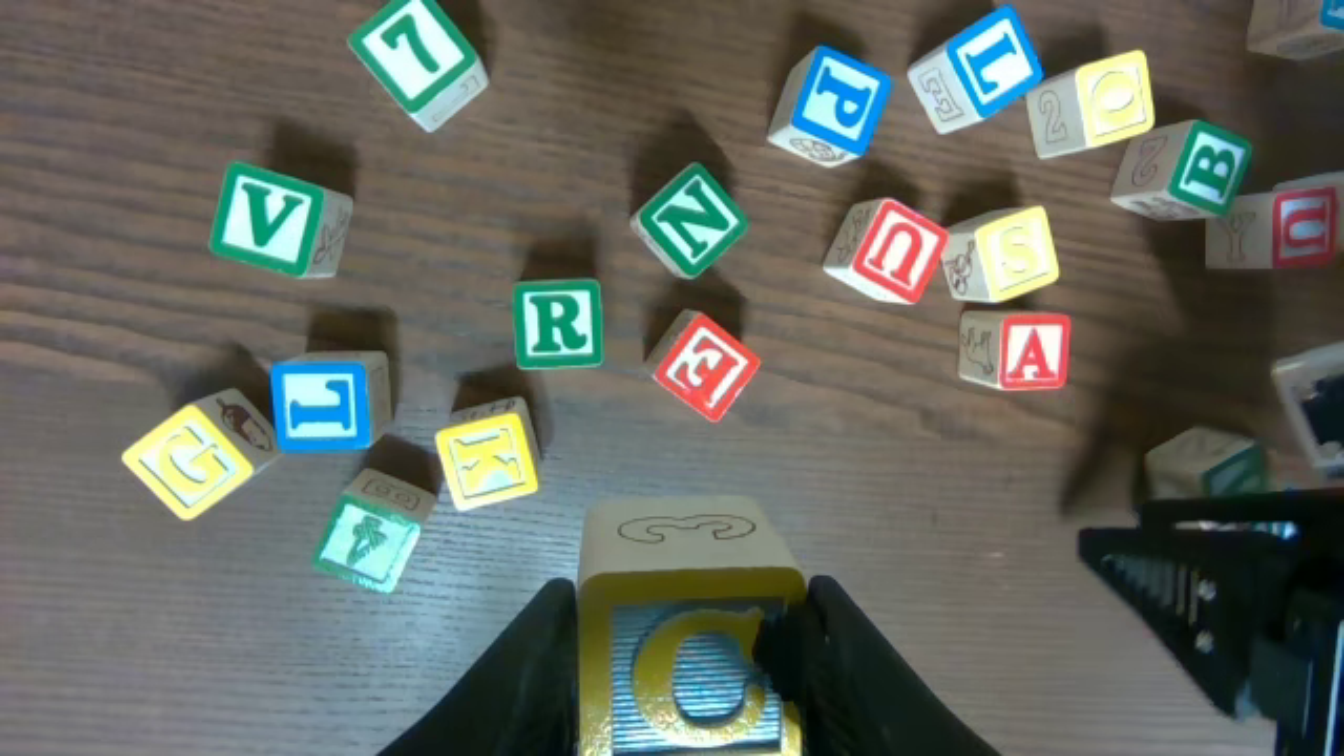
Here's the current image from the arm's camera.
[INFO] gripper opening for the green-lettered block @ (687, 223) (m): 0.033
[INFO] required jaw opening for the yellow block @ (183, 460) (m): 0.029
